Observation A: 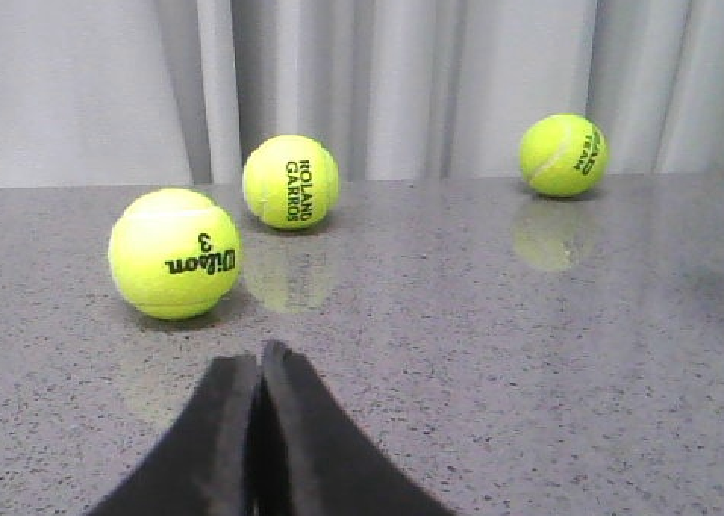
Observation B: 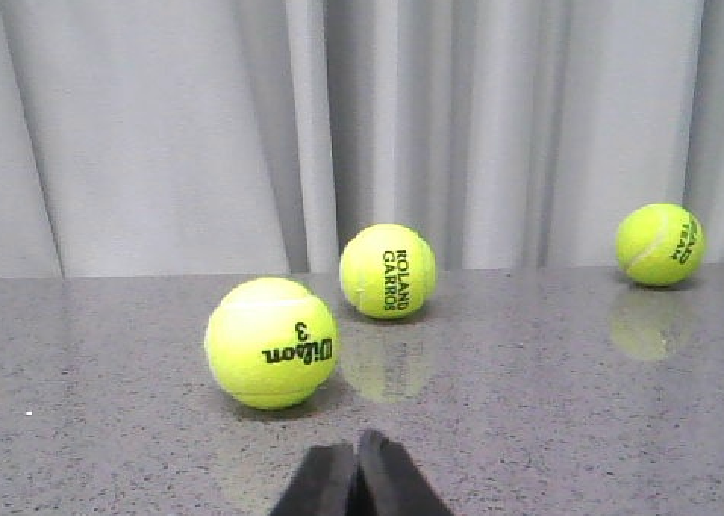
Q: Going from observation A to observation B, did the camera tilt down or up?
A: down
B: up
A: B
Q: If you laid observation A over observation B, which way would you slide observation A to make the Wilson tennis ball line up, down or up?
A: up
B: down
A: B
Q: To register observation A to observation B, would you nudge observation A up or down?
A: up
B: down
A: B
